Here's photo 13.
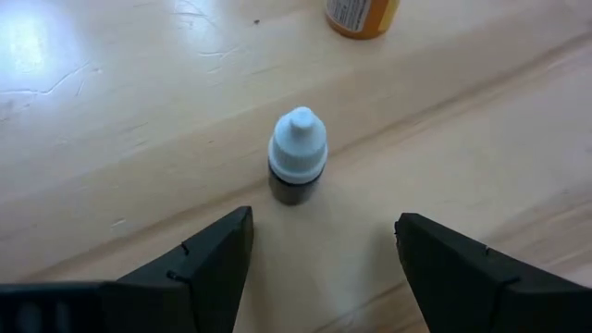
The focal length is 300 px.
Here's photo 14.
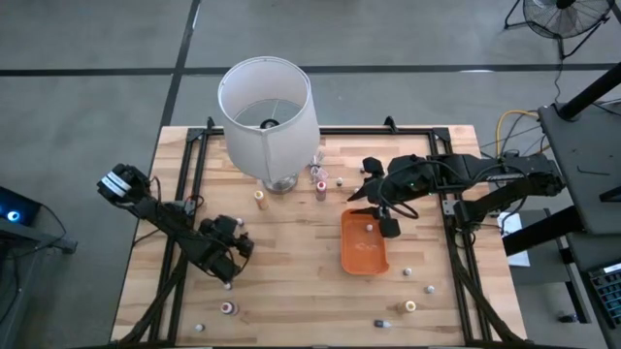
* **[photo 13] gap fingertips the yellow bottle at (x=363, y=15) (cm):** 9.3
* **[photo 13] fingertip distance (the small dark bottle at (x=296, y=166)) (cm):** 3.4
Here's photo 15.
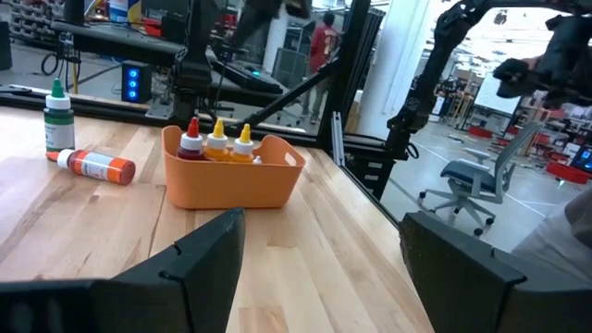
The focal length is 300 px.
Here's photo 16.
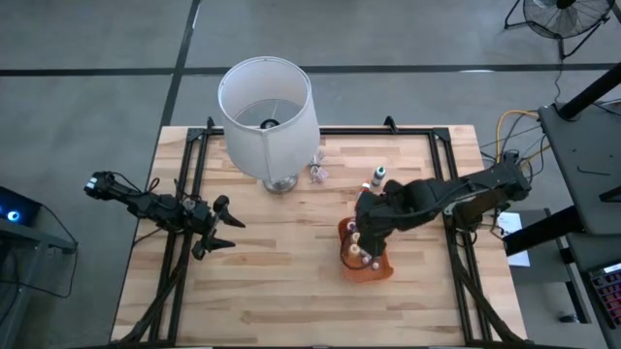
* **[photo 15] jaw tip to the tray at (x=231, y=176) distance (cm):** 32.7
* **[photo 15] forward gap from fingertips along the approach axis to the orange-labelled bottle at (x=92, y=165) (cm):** 30.6
